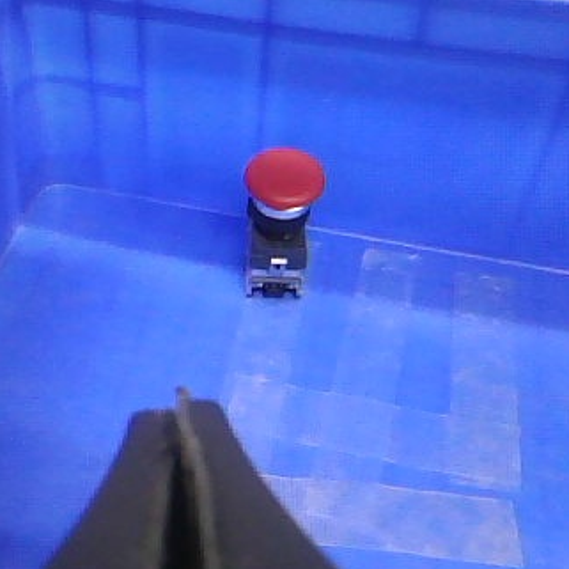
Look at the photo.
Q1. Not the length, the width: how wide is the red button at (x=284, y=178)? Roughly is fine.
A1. around 4 cm

